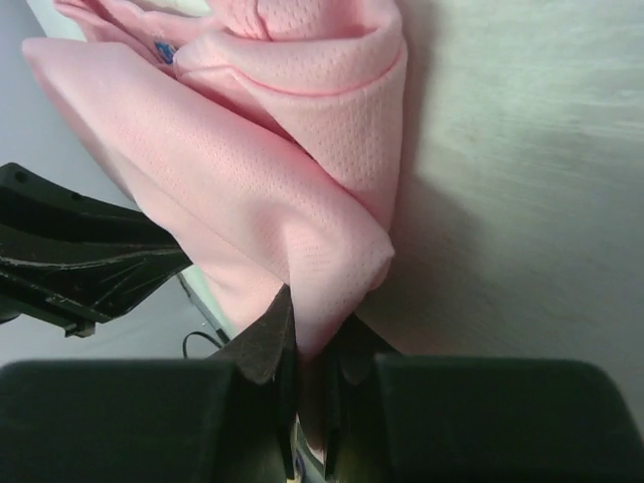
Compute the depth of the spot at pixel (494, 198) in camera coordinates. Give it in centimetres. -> Approx. 6.8 cm
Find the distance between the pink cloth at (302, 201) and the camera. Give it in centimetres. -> Approx. 9.3 cm
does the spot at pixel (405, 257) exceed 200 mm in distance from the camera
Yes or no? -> No
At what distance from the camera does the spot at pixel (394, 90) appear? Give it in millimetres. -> Approx. 76 mm
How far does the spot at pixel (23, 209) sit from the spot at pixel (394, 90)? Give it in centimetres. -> Approx. 25.7 cm
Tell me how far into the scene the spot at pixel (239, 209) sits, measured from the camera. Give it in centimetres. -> Approx. 11.3 cm
